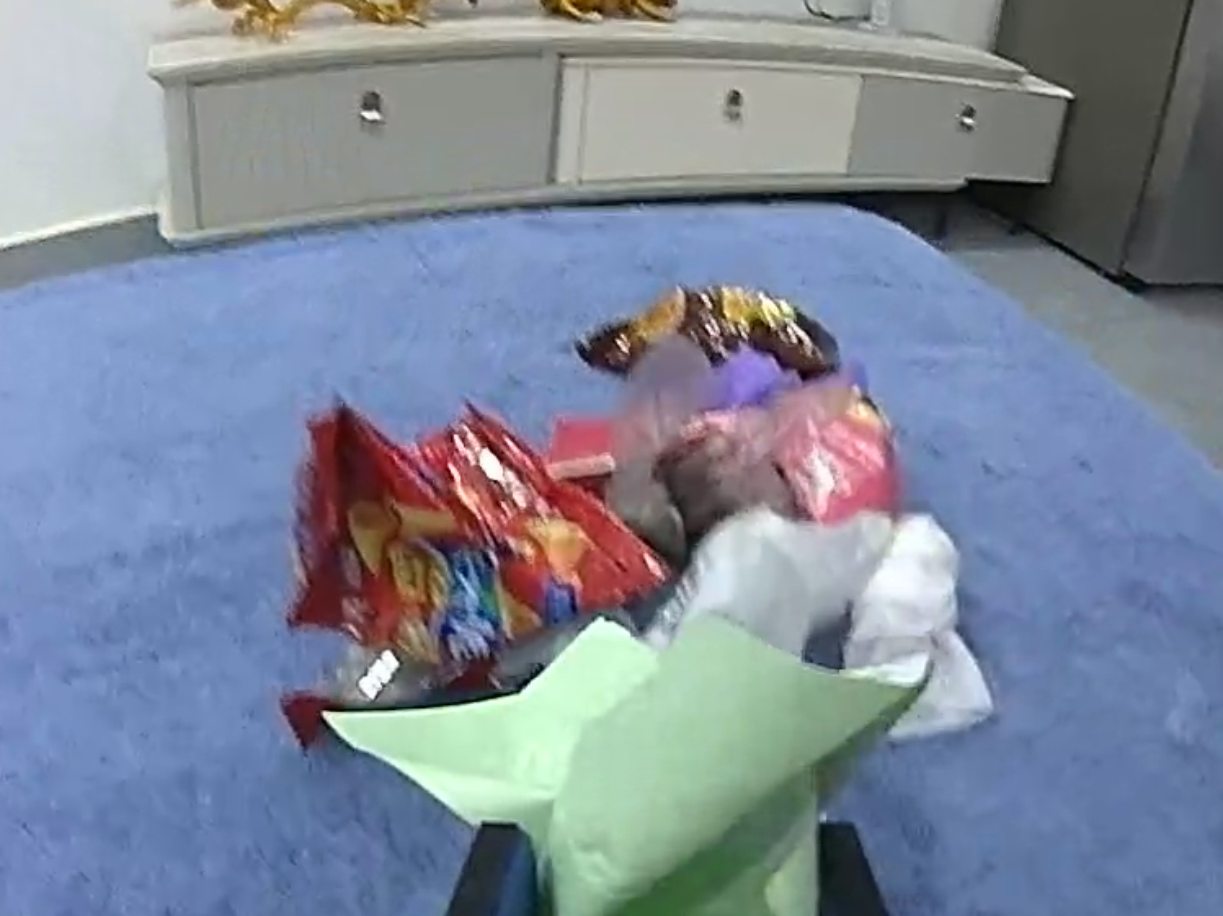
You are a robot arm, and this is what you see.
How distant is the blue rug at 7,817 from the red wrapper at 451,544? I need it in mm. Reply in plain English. The distance is about 137 mm.
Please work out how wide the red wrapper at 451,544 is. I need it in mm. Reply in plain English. I'd estimate 82 mm.
